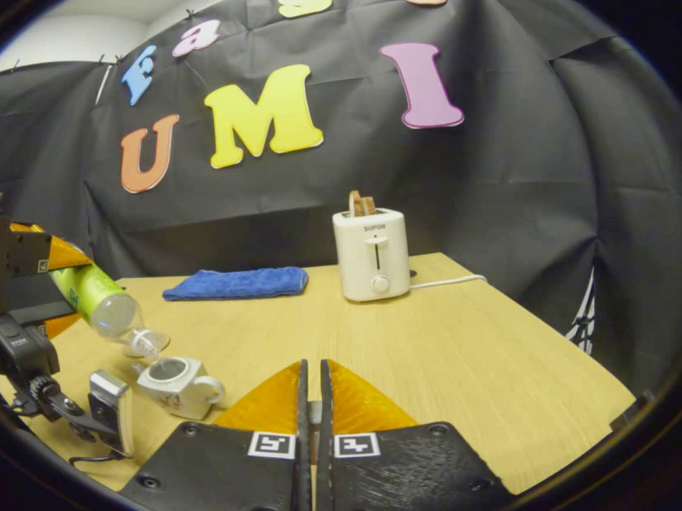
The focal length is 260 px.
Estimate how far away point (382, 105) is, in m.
0.559
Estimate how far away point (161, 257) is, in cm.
82.0
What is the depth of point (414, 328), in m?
0.335
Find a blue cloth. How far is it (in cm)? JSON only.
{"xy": [270, 281], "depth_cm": 58.4}
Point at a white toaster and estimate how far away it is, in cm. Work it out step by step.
Pixel: (369, 236)
Endpoints: (337, 258), (407, 250)
Apparent size = √((407 − 337)² + (258 − 250)²) = 70 px
Actual size ≈ 12.2 cm
Distance from the camera = focal length × actual size / apparent size = 260 × 12.2 / 70 = 45.3 cm
